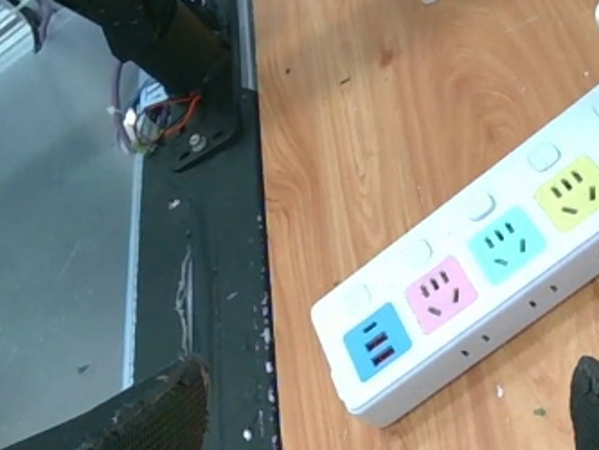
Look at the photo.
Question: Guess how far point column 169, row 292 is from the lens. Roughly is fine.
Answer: 58 cm

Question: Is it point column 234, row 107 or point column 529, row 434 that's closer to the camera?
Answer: Point column 529, row 434

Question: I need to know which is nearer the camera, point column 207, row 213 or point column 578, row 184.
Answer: Point column 578, row 184

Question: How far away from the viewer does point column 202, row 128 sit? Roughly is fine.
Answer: 65 cm

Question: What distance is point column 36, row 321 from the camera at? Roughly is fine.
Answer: 68 cm

